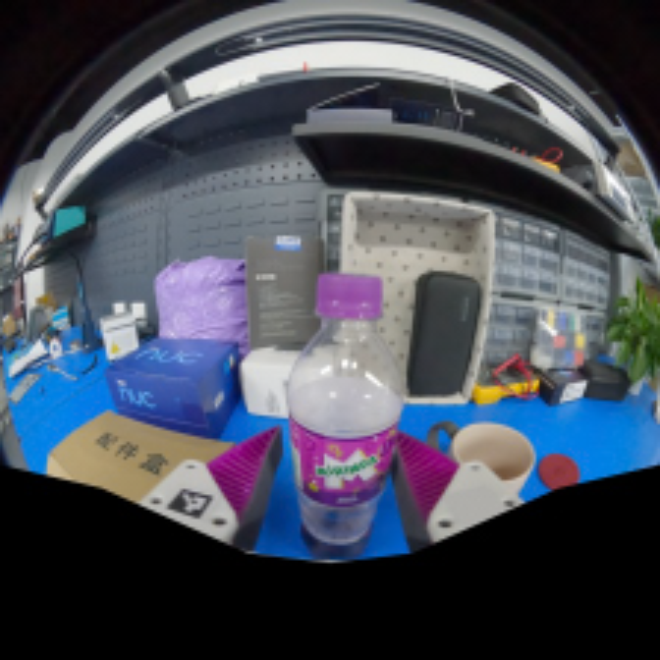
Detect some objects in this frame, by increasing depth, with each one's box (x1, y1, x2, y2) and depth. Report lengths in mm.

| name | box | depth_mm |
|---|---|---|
| beige mug | [427, 421, 536, 495] | 209 |
| blue box | [106, 339, 239, 439] | 278 |
| black case | [407, 271, 480, 395] | 372 |
| white box | [239, 348, 301, 418] | 375 |
| gray box | [245, 236, 324, 348] | 424 |
| white box | [342, 192, 495, 404] | 428 |
| purple plastic bag | [156, 256, 250, 357] | 435 |
| white box | [100, 312, 138, 362] | 547 |

